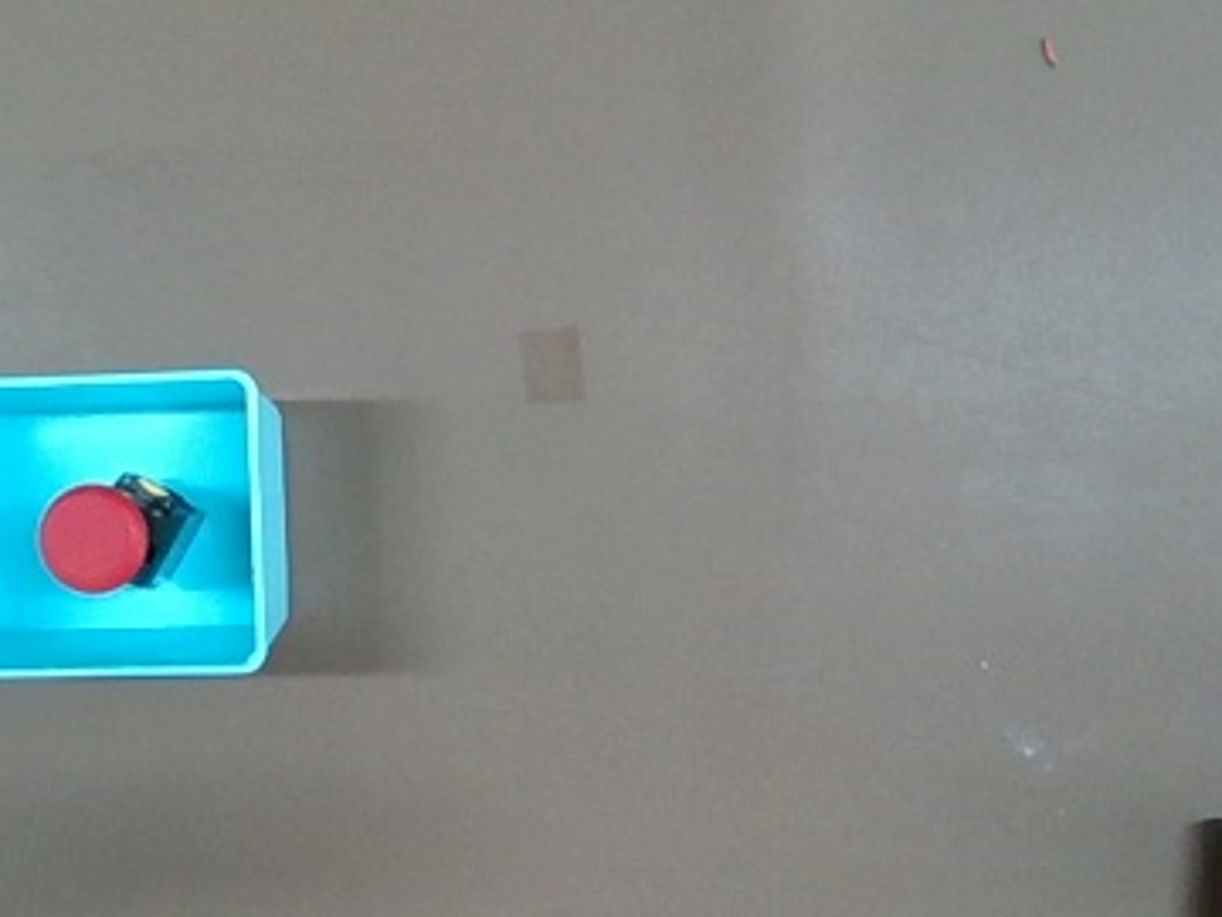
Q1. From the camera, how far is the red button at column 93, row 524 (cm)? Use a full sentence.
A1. Measured from the camera, the red button at column 93, row 524 is 45.3 cm away.

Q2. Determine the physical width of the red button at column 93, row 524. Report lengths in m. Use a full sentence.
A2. The red button at column 93, row 524 measures 0.036 m across.

